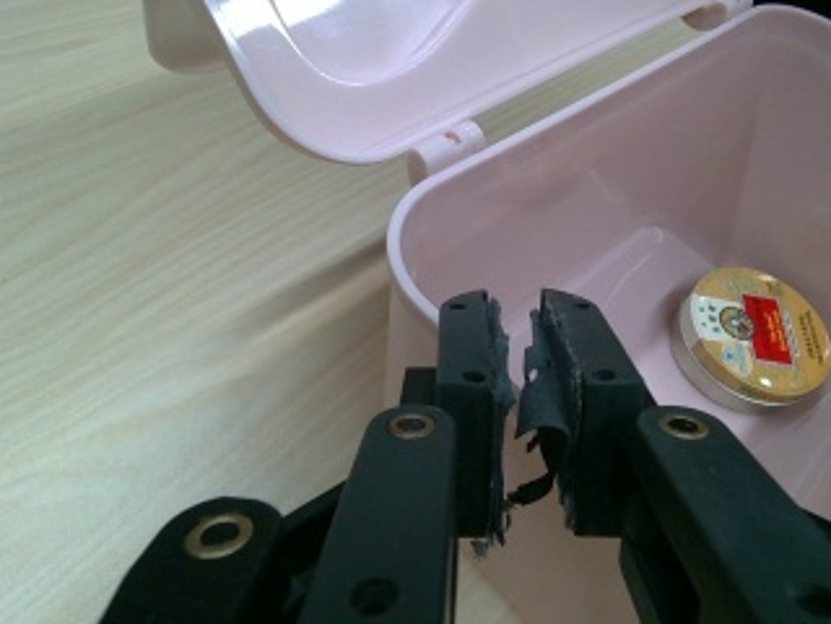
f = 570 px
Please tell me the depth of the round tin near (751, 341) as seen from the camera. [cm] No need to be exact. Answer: About 26 cm
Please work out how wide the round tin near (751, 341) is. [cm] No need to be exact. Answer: About 7 cm
